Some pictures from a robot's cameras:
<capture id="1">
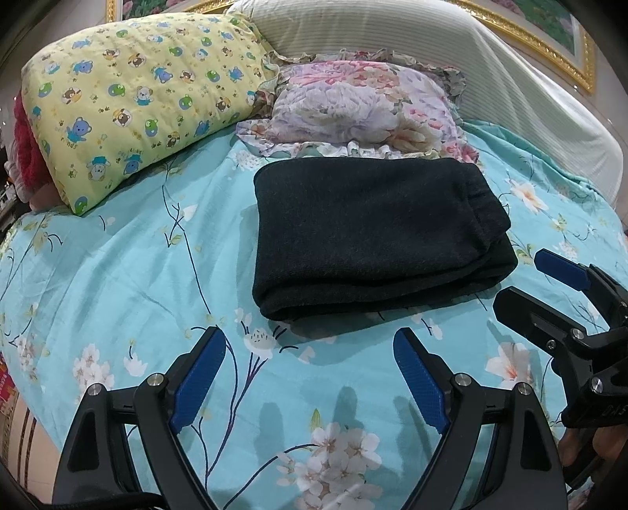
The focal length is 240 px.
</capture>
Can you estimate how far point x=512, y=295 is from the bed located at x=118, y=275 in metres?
About 0.311 m.
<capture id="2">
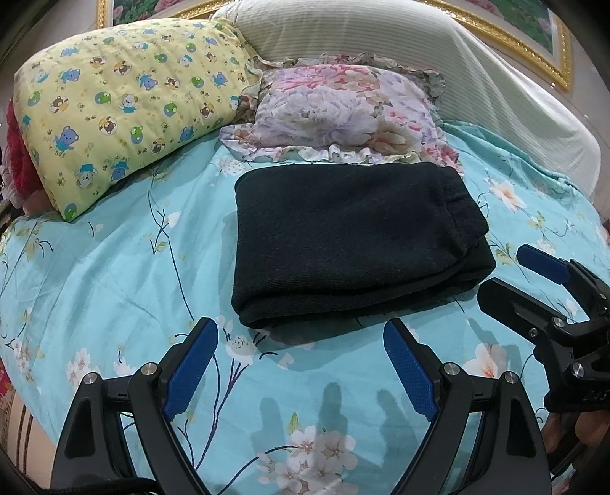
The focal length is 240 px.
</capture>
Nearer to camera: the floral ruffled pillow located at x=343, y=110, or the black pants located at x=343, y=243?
The black pants is the nearer one.
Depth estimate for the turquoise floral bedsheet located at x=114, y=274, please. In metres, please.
About 0.195 m from the camera.
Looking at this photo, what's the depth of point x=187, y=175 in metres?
It's roughly 0.322 m from the lens.
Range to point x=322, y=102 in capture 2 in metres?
Maybe 0.363 m.
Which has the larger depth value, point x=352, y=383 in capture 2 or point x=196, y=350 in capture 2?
Probably point x=352, y=383 in capture 2.
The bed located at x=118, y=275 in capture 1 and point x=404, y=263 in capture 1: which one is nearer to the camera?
That's point x=404, y=263 in capture 1.
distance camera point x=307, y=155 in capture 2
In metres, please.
I'd say 0.371 m.
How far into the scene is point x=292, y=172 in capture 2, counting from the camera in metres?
Estimated at 0.211 m.
